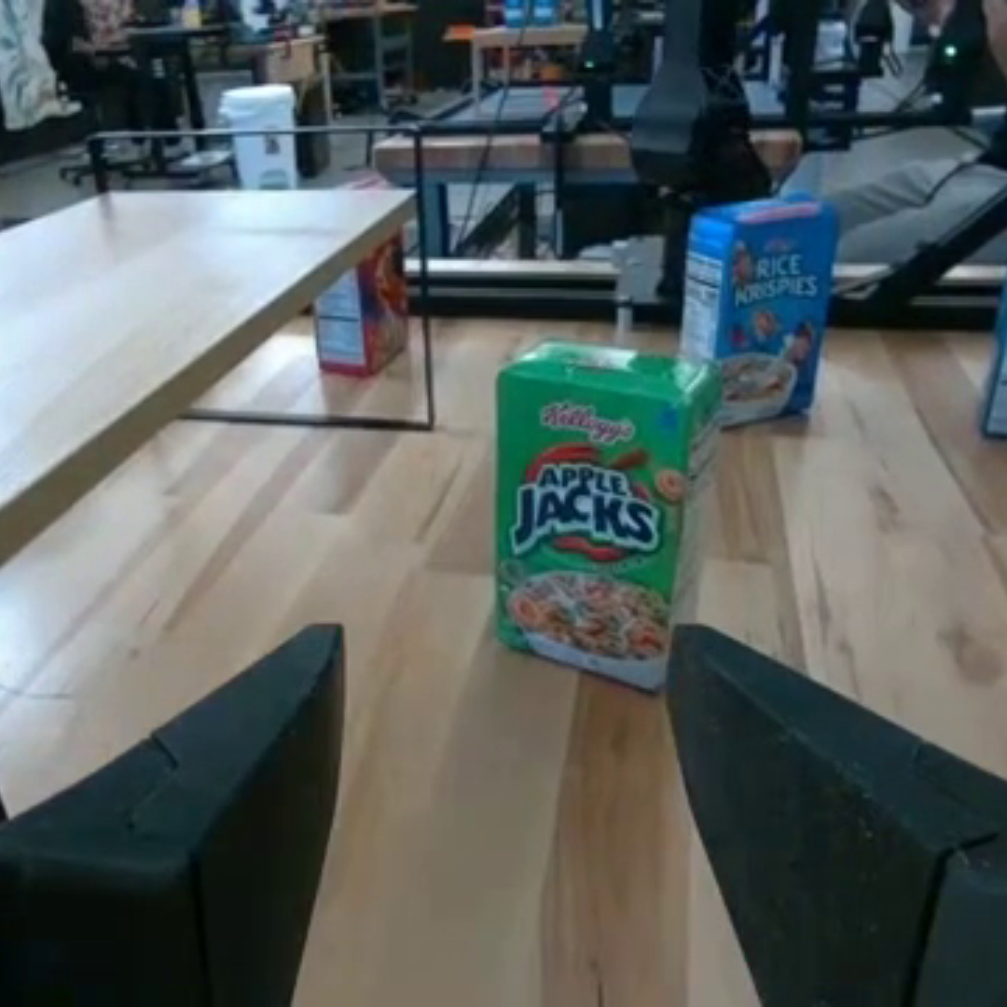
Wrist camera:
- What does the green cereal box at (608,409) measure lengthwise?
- 122 mm
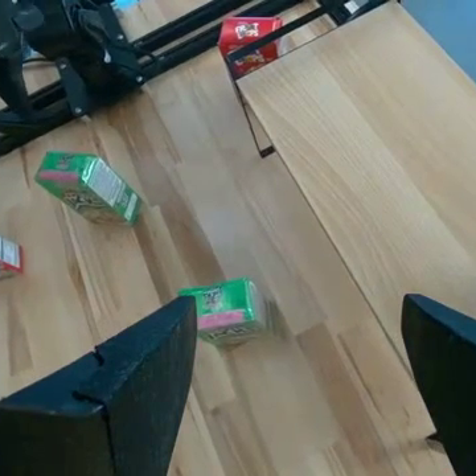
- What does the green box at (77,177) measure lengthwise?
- 134 mm
